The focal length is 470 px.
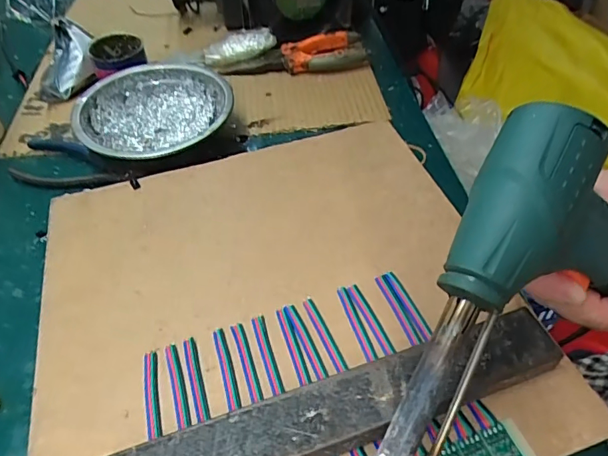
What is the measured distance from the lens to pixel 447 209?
1.000 ft

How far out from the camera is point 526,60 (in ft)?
3.835

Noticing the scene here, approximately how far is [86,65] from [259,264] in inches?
11.69

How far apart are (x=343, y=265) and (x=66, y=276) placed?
165 mm

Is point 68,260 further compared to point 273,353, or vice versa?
point 68,260

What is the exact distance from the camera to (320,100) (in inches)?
18.09

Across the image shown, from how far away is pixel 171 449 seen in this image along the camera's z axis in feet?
0.649

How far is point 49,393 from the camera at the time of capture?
23.6cm

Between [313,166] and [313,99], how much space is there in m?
0.141

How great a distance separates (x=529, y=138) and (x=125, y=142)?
1.091ft

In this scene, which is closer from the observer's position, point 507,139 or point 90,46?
point 507,139

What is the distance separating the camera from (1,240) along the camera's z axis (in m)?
0.357

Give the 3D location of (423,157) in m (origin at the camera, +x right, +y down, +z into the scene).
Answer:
(0.104, -0.061, 0.404)

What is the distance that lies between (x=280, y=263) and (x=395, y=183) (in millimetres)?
101

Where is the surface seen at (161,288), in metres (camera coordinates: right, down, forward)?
(-0.082, 0.035, 0.276)

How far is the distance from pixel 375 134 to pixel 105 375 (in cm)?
24.6

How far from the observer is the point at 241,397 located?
0.231m

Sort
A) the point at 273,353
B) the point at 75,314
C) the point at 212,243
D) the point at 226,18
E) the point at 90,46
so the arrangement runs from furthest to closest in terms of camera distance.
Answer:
the point at 226,18, the point at 90,46, the point at 212,243, the point at 75,314, the point at 273,353

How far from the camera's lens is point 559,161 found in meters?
0.177

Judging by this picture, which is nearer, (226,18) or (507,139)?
(507,139)

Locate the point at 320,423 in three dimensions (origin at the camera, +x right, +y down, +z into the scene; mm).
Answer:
(7, 83, 200)

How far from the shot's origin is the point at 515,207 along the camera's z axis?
0.582ft

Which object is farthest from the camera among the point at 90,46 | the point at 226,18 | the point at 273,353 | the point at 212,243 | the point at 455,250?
the point at 226,18
